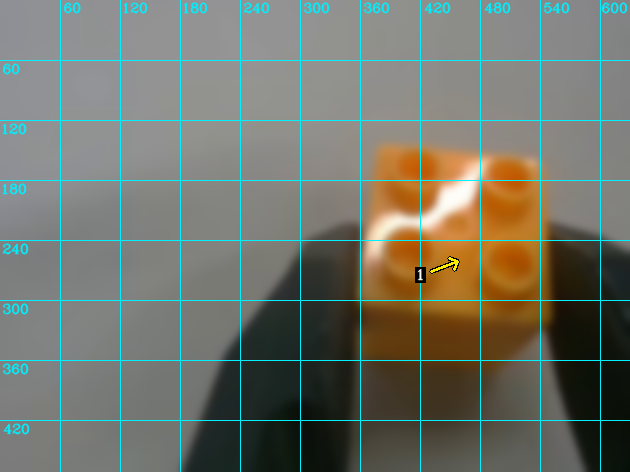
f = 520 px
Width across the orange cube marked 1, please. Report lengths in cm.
3.1

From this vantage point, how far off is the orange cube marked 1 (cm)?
8.6

